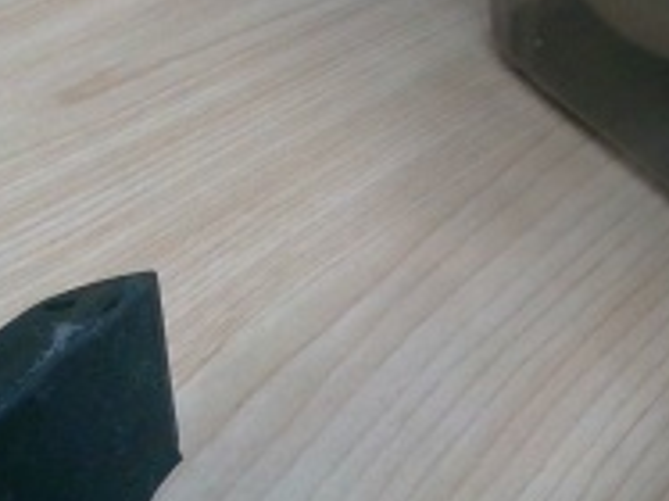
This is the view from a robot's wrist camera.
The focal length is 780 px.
Q: How far into the scene is the spot at pixel column 84, row 356, counting from the camera?
(A) 7.8 cm
(B) 11.4 cm
A: (A) 7.8 cm
Q: I want to know how far the spot at pixel column 220, row 441 is from the camera.
(A) 16.4 cm
(B) 11.3 cm
(C) 23.8 cm
(D) 34.6 cm
A: (A) 16.4 cm
Q: Depth of the spot at pixel column 127, row 98 from the viewer?
(A) 11.4 cm
(B) 22.9 cm
A: (B) 22.9 cm
Q: Which is the far one, the spot at pixel column 391, row 180 or the spot at pixel column 252, row 420?
(A) the spot at pixel column 252, row 420
(B) the spot at pixel column 391, row 180
A: (B) the spot at pixel column 391, row 180
Q: Next: depth of the spot at pixel column 198, row 119 minus depth of the spot at pixel column 606, row 366.
(A) 11.4 cm
(B) 5.6 cm
(C) 23.3 cm
(D) 47.7 cm
A: (B) 5.6 cm
Q: How far off is the spot at pixel column 198, row 119 from the spot at pixel column 220, row 441?
(A) 9.5 cm
(B) 5.4 cm
A: (A) 9.5 cm
Q: Work out how far the spot at pixel column 84, row 356 is from the spot at pixel column 252, row 420.
(A) 9.2 cm
(B) 17.6 cm
(C) 65.0 cm
(D) 33.9 cm
A: (A) 9.2 cm
